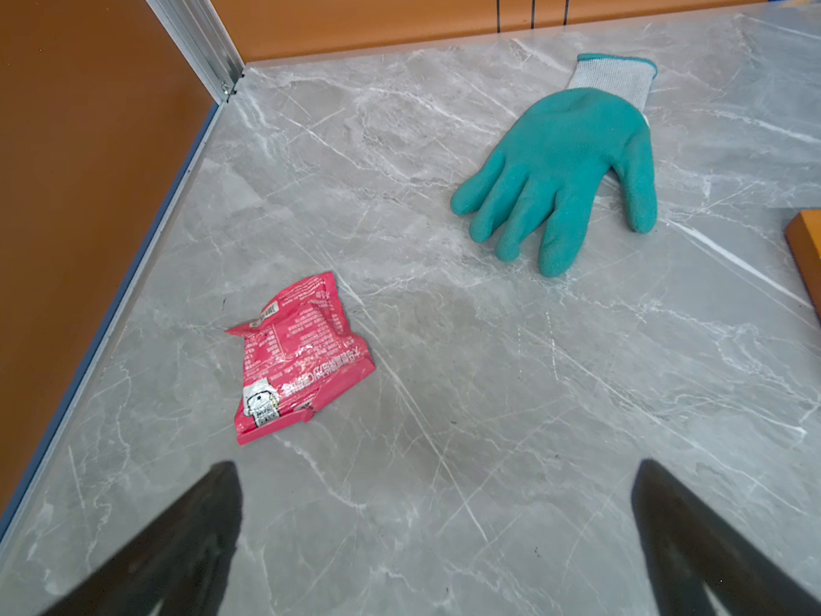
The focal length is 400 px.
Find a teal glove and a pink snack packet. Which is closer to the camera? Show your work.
Teal glove: at (562, 169), depth ≈ 29.4 cm
Pink snack packet: at (303, 356), depth ≈ 25.3 cm
Depths: 25.3 < 29.4
Closer to the camera: pink snack packet
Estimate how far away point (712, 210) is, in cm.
27.8
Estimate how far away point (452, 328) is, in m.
0.263
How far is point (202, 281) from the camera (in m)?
0.315
